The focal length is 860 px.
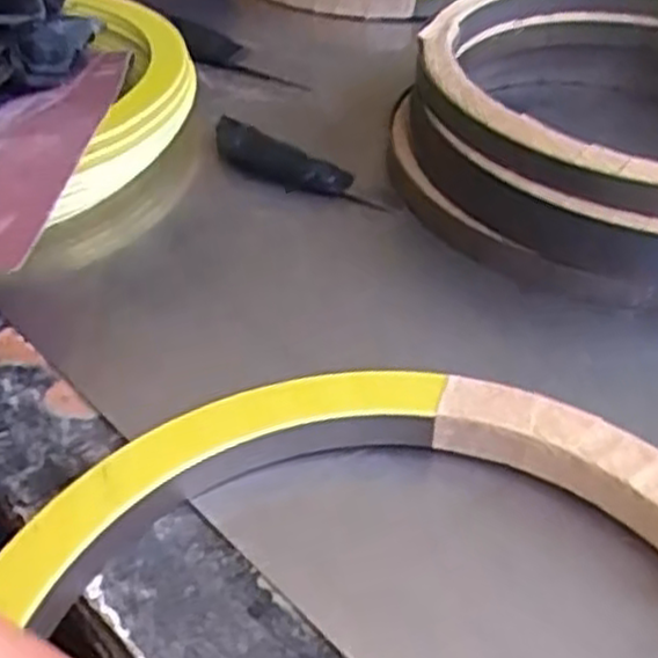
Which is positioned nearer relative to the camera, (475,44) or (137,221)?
(137,221)

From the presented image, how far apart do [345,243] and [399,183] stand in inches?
1.81

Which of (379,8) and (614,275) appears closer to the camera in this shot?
(614,275)

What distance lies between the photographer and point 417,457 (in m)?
0.285

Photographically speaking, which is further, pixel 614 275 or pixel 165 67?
pixel 165 67

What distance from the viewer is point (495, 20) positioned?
44.6cm

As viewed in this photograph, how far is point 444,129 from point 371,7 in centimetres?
21.4

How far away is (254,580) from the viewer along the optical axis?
0.816 feet

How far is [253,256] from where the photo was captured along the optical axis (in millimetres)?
382

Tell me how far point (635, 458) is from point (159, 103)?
0.269m

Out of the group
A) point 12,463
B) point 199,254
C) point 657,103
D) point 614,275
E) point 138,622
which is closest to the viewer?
point 138,622

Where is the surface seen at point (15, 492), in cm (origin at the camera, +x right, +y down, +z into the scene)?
(-9.5, 4.9, 27.0)

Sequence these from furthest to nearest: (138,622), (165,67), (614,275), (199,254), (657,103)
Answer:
(657,103) > (165,67) > (199,254) > (614,275) > (138,622)

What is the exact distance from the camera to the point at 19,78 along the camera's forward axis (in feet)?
1.371

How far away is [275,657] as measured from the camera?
0.763 feet

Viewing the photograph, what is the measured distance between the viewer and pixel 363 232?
15.17 inches

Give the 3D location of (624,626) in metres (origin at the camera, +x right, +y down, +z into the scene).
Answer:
(0.081, 0.081, 0.236)

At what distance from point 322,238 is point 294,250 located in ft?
0.053

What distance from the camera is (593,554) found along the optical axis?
0.254 meters

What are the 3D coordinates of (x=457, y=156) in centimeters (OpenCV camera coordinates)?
(5.5, -7.4, 36.3)

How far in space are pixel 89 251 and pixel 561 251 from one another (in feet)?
0.664

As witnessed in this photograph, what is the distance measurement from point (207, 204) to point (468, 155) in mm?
129

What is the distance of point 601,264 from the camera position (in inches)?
13.37
